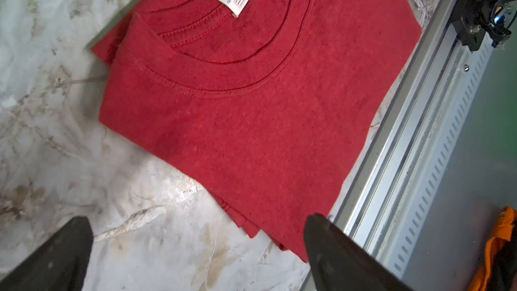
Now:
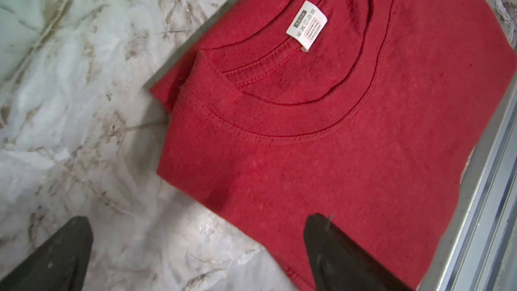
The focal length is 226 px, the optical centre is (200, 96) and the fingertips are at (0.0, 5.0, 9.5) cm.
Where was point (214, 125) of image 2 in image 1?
[150, 79]
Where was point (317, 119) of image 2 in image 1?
[245, 76]
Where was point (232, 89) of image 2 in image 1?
[167, 49]
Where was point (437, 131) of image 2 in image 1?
[350, 88]
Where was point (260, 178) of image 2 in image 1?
[194, 125]
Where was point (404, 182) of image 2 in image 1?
[319, 129]
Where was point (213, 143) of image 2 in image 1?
[149, 95]
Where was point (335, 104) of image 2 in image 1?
[261, 63]
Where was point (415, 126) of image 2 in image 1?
[332, 84]
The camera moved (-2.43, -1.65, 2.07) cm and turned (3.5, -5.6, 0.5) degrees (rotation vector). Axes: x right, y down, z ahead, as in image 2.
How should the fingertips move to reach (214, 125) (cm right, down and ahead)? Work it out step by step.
Same point in image 1: (150, 79)
Lens distortion: small
Without the rotation = (150, 79) rotated by (-3.5, 5.6, -0.5) degrees = (173, 93)
Shift in x = 173 - 214 = -41 px
Pixels from centre = 173 - 200 = -27 px
Depth = (focal length × move right - pixels from centre × move ahead) / shift = (226 × (-2.43) - (-27) × 2.07) / (-41) = (-549.18 - (-55.89)) / (-41) = -493.29 / (-41) = 12.0 cm
Right of the camera = (x - centre x) × depth / focal length = (214 - 200) × 12.0 / 226 = 0.7 cm
Down from the camera = (y - centre y) × depth / focal length = (125 - 96) × 12.0 / 226 = 1.5 cm
From the fingertips = (right, down, depth) - fingertips = (0.7, 1.5, 12.0) - (0.0, 5.0, 9.5) = (0.7, -3.5, 2.5) cm
Is that point where the fingertips would close? no
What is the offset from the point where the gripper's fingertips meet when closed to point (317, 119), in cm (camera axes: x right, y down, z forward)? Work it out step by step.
Same point in image 1: (245, 76)
Lens distortion: small
Without the rotation = (245, 76) rotated by (-3.5, 5.6, -0.5) degrees = (268, 89)
Shift in x = 268 - 317 = -49 px
Pixels from centre = 268 - 200 = 68 px
Depth = (focal length × move right - pixels from centre × move ahead) / shift = (226 × (-2.43) - 68 × 2.07) / (-49) = (-549.18 - 140.76) / (-49) = -689.94 / (-49) = 14.1 cm
Right of the camera = (x - centre x) × depth / focal length = (317 - 200) × 14.1 / 226 = 7.3 cm
Down from the camera = (y - centre y) × depth / focal length = (119 - 96) × 14.1 / 226 = 1.4 cm
From the fingertips = (right, down, depth) - fingertips = (7.3, 1.4, 14.1) - (0.0, 5.0, 9.5) = (7.3, -3.6, 4.6) cm
Is that point where the fingertips would close? no
